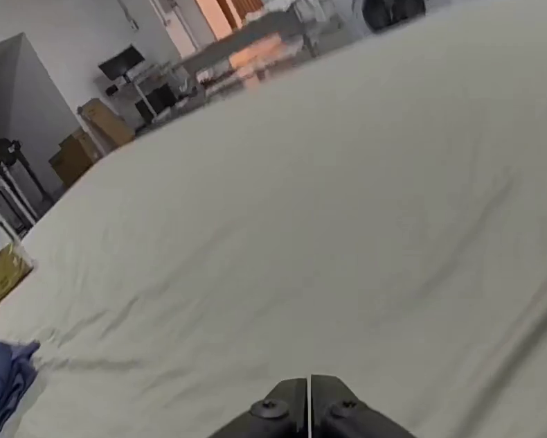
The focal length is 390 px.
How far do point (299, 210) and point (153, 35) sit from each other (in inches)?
281.51

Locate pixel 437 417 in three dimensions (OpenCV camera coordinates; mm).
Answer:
(88, 111, 188)

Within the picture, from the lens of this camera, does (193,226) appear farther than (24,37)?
No

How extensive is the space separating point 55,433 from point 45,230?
84.7cm

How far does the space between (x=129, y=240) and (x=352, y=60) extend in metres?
0.635

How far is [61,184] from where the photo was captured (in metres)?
6.080

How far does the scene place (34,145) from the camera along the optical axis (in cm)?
576.3

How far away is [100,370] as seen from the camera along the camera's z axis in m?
0.377

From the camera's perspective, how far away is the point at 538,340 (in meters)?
0.186

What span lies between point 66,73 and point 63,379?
243.60 inches

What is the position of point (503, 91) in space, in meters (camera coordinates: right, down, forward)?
(0.283, -0.159, 0.417)

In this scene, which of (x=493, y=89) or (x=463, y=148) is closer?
(x=463, y=148)

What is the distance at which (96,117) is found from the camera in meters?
5.502

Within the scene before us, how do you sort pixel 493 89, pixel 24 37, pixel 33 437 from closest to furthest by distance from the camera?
1. pixel 33 437
2. pixel 493 89
3. pixel 24 37

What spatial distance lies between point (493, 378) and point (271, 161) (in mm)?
457

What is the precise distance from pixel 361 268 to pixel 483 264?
10.1 centimetres

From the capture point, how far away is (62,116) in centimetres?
537.0

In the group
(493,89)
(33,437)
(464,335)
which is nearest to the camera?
(464,335)

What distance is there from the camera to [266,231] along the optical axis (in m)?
0.435

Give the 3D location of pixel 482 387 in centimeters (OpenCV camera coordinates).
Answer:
(11.5, 9.5, 18.6)

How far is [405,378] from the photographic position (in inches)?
8.59

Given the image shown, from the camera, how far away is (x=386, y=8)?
195.6 cm

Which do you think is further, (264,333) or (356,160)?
(356,160)
